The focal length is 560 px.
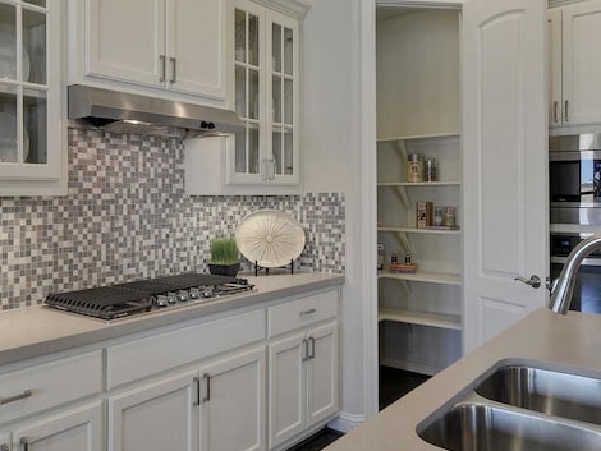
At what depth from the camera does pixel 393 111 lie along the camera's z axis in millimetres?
4204

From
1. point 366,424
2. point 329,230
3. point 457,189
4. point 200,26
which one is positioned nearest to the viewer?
point 366,424

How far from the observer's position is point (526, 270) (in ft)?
9.01

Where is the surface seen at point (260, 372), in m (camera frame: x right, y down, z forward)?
(-0.19, 0.67, 2.62)

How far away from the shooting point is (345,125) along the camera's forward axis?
10.4 ft

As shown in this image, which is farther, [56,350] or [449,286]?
[449,286]

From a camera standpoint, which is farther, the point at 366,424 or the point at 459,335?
the point at 459,335

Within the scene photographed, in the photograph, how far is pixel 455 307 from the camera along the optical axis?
4.02 metres

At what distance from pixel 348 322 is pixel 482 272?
774 mm

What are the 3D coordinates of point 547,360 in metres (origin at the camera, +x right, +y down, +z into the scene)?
(0.65, 0.35, 1.52)

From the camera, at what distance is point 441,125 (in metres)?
4.01

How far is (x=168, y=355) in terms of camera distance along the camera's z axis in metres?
2.16

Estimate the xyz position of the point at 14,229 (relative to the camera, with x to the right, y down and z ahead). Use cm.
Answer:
(-112, 1, 217)

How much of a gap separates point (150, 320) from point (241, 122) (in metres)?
1.08

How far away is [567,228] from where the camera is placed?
2994 millimetres

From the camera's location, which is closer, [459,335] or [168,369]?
[168,369]

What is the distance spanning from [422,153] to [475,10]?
4.13ft

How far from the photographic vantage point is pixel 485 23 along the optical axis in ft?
9.55

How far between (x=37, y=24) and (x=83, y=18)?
163mm

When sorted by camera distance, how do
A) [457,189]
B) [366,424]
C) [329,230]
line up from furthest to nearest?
[457,189], [329,230], [366,424]

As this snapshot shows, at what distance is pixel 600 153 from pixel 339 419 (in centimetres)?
199

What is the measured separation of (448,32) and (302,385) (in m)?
2.63

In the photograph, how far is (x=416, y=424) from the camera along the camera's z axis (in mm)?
1125
